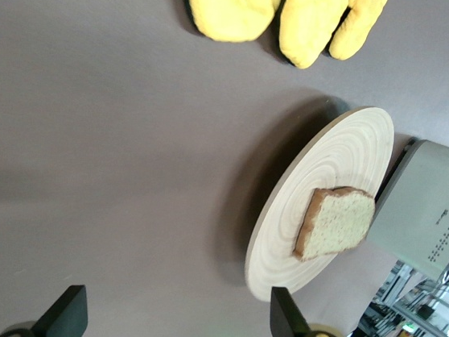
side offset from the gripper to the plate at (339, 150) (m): right: 0.199
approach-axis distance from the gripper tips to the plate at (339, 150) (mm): 259
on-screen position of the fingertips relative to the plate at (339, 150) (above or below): below
